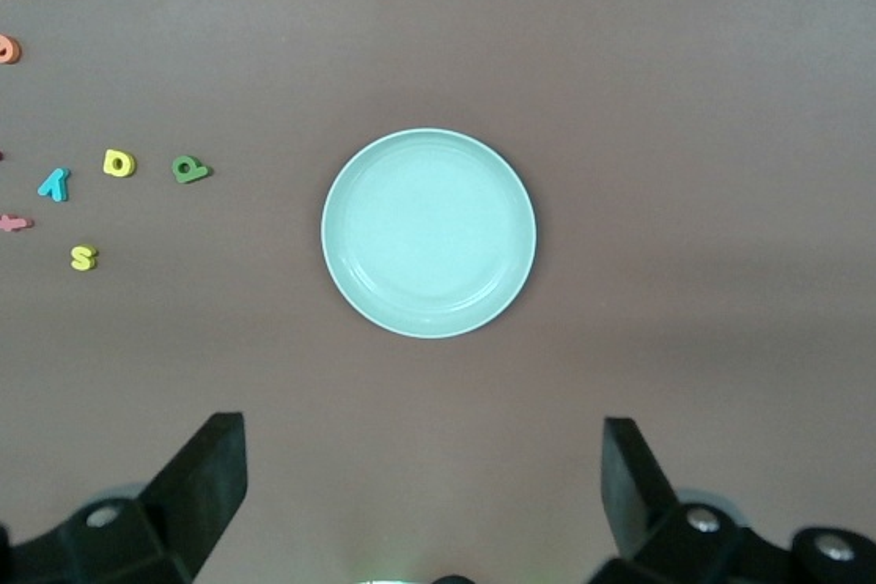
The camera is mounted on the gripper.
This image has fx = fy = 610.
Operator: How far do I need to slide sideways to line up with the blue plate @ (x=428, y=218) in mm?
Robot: 24 mm to the left, roughly.
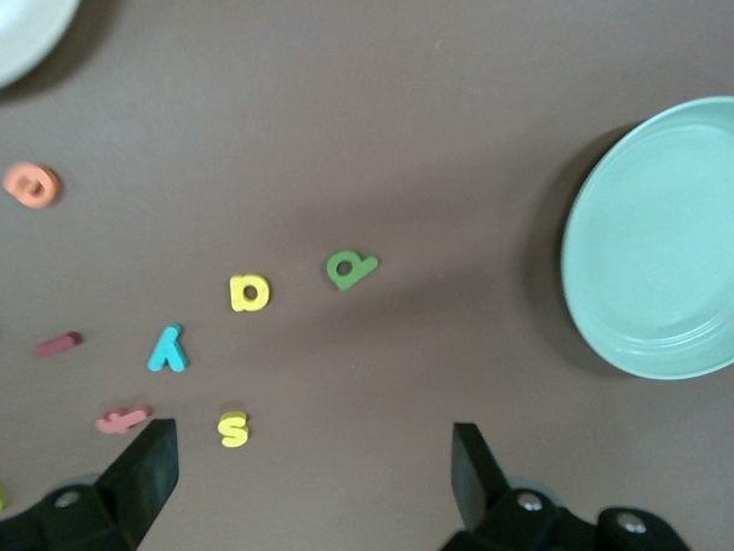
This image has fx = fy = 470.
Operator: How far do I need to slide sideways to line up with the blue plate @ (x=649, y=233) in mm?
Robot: 231 mm to the right, roughly.
